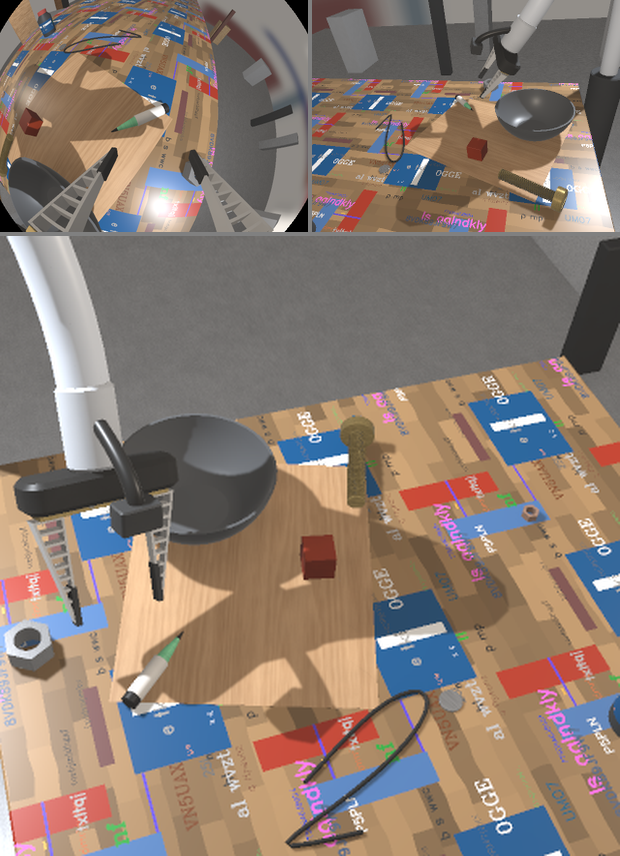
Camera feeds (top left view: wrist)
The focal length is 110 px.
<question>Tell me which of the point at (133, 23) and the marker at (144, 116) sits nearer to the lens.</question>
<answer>The marker at (144, 116).</answer>
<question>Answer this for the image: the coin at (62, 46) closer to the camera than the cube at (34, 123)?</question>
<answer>No.</answer>
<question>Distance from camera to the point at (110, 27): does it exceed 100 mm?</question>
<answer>Yes.</answer>
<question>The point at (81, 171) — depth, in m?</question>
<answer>About 0.116 m.</answer>
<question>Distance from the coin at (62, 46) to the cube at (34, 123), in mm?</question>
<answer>About 195 mm.</answer>
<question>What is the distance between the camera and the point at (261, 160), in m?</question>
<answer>About 1.409 m.</answer>
